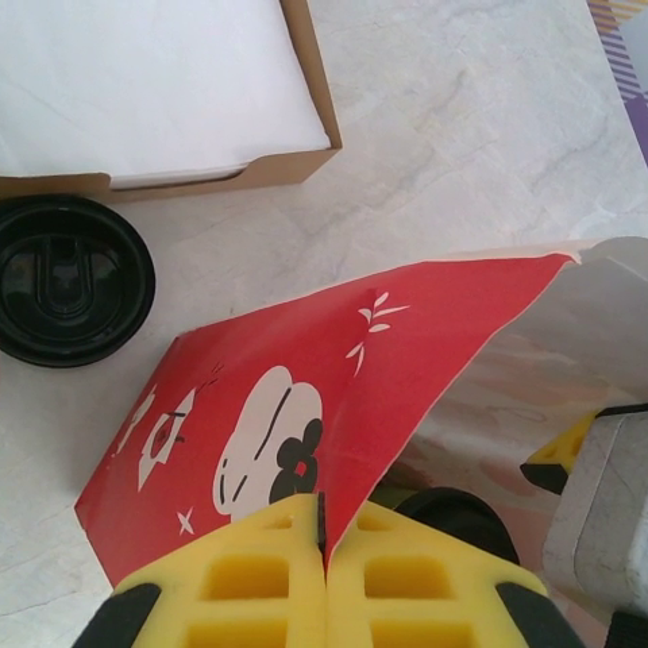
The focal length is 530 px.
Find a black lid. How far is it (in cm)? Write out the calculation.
Location: (56, 269)
Edges: (17, 202), (107, 356)
Size in pixels = sqrt((107 - 17)**2 + (356 - 202)**2) = 178 px
Physical size ~ 9.0 cm
Depth = focal length * physical size / size in pixels = 530 * 9.0 / 178 = 26.8 cm
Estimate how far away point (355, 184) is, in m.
0.408
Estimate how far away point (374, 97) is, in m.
0.430
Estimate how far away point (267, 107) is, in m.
0.332
